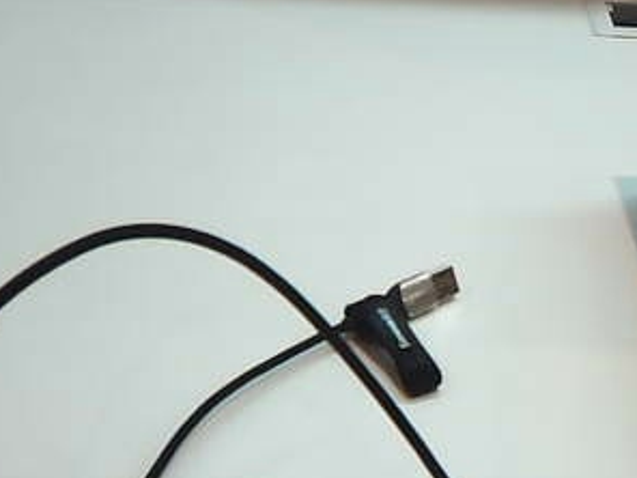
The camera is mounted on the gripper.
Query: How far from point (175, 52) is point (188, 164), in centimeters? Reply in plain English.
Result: My estimate is 14.5 cm.
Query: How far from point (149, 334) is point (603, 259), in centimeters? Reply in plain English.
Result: My estimate is 18.5 cm.
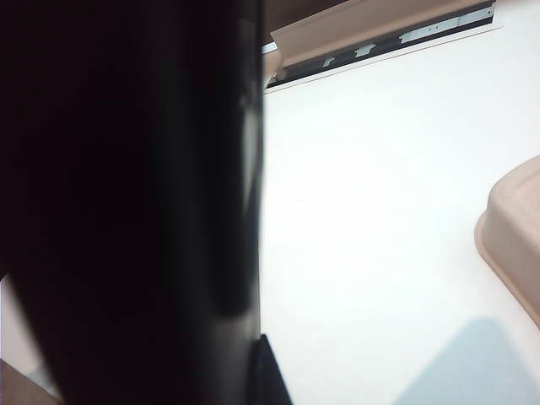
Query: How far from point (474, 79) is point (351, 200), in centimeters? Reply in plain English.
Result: My estimate is 19.4 cm.
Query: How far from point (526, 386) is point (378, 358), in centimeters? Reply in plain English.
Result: My estimate is 9.7 cm.
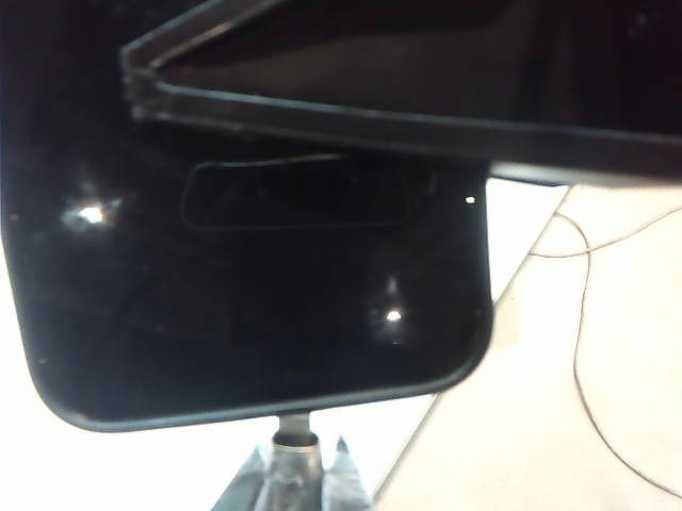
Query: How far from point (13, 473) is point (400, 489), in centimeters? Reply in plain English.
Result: My estimate is 84.0 cm.
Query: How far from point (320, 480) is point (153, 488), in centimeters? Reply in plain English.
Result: My estimate is 25.9 cm.
